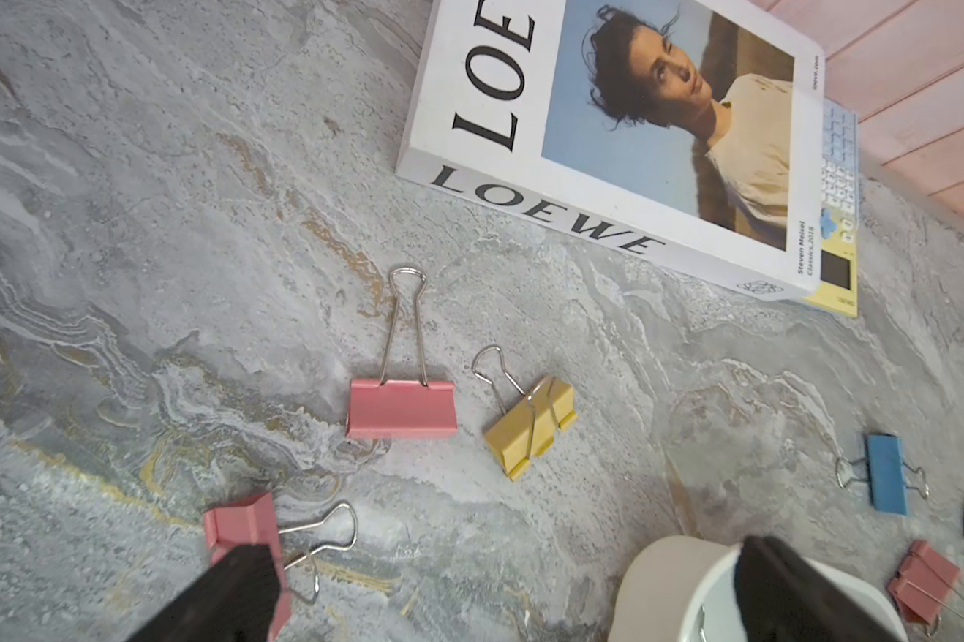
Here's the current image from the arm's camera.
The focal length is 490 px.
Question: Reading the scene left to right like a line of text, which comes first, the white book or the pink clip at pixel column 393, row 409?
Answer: the pink clip

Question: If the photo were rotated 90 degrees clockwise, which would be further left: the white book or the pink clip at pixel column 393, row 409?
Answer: the pink clip

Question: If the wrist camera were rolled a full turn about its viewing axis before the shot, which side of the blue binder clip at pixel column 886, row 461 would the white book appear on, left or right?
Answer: left

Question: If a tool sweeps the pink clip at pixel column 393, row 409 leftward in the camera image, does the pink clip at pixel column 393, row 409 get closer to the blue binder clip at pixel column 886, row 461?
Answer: no

